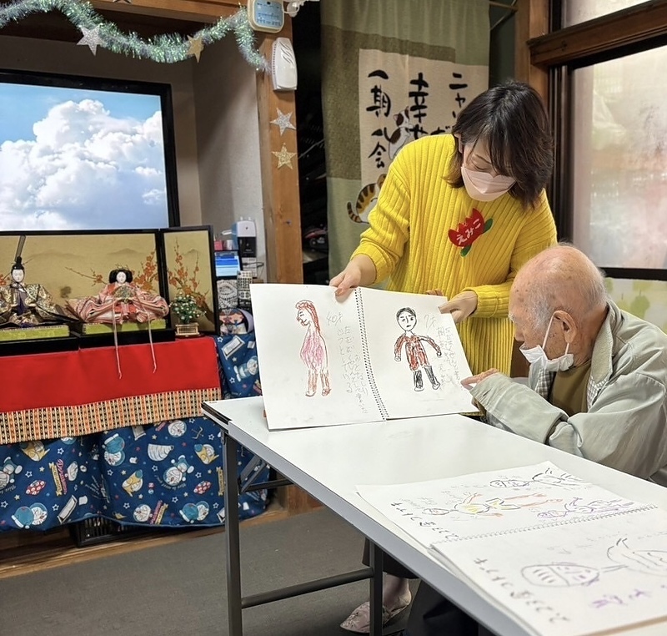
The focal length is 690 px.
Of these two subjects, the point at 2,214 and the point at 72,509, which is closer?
the point at 72,509

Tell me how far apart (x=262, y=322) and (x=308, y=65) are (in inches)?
79.9

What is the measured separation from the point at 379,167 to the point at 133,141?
1.11 m

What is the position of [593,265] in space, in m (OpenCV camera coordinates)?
(0.48, -0.10, 1.28)

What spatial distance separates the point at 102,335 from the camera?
2.38 meters

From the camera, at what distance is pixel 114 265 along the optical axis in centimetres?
255

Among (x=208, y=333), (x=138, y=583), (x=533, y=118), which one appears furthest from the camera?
(x=208, y=333)

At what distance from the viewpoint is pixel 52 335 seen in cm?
230

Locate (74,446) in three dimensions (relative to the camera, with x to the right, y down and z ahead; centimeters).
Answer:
(-88, 44, 235)

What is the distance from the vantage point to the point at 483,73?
3.18 metres

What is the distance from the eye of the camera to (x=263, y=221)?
111 inches

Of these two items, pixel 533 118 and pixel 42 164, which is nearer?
pixel 533 118

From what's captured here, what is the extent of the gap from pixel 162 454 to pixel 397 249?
4.18 feet

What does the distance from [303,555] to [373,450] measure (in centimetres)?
134

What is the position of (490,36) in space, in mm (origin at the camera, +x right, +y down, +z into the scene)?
(770, -1379, 3365)

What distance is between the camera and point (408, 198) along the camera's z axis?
170 centimetres

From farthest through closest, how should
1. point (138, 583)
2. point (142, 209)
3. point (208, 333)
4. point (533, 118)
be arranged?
point (142, 209) → point (208, 333) → point (138, 583) → point (533, 118)

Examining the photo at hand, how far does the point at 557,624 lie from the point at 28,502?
6.87 ft

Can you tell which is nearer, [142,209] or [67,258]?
[67,258]

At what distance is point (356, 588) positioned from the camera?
7.09 feet

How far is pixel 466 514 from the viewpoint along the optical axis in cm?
88

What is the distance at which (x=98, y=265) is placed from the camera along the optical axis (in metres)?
2.54

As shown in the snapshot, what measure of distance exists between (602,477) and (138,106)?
267cm
